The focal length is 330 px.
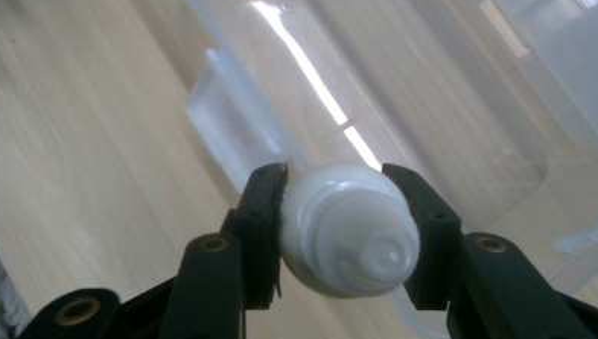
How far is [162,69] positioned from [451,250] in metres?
0.251

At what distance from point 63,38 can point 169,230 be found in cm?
17.4

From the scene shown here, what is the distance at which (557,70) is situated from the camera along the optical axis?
270 mm

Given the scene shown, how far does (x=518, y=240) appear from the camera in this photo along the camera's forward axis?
0.837 ft

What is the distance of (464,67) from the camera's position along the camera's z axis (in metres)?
0.267

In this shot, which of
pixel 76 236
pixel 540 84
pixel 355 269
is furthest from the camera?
pixel 540 84

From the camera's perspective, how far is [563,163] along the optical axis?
263mm

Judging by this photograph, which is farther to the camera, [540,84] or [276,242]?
[540,84]

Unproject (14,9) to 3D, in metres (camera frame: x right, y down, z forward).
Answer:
(-0.224, -0.126, 0.259)

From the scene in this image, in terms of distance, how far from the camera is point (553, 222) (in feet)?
0.845

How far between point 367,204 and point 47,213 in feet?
0.873

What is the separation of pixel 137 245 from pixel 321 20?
226mm

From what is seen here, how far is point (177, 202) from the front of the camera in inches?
9.79

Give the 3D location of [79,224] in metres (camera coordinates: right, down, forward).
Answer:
(-0.163, 0.041, 0.245)

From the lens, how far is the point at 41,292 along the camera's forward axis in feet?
0.786

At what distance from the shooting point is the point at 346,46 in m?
0.265

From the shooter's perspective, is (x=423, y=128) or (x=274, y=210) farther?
(x=423, y=128)
